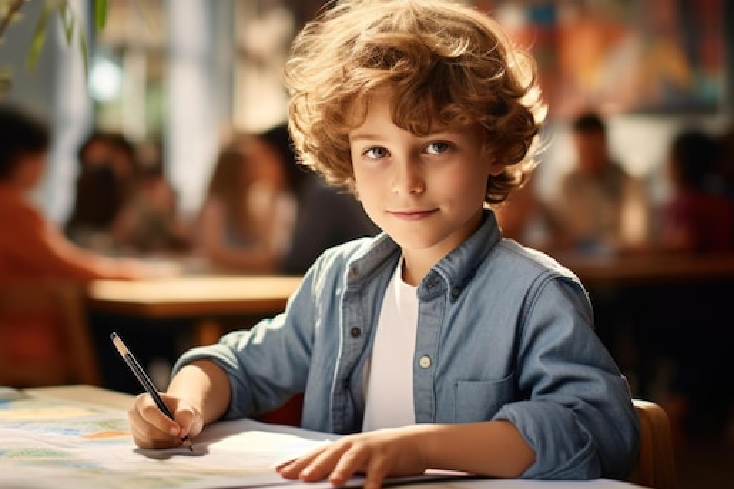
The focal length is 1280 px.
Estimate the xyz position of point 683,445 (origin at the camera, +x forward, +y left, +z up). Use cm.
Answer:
(503, -124, -79)

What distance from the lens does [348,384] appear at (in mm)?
1388

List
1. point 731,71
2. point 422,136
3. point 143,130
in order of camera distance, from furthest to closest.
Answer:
point 143,130, point 731,71, point 422,136

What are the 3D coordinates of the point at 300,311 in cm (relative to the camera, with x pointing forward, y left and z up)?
(151, 8, -8)

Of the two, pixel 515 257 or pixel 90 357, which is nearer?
pixel 515 257

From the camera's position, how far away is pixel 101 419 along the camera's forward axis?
1303 millimetres

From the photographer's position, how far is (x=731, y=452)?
486 cm

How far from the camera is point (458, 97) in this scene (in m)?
1.32

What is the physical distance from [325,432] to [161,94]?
29.3 ft

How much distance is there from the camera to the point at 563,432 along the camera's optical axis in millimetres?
1078

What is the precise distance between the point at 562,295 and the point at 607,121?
6384 millimetres

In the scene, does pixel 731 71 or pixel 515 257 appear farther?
pixel 731 71

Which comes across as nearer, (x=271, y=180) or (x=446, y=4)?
(x=446, y=4)

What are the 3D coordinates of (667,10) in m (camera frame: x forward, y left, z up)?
(7.15, -1.68, 1.31)

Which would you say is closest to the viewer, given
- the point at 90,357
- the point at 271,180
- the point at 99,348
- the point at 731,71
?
the point at 90,357

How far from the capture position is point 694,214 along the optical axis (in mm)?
5521

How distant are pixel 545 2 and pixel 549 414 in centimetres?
692

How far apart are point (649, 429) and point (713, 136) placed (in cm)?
553

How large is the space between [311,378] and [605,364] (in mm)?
384

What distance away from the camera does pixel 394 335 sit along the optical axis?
1.38 metres

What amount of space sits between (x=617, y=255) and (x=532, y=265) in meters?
4.15

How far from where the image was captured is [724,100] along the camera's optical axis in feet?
22.7

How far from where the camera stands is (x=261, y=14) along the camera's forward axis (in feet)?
32.8
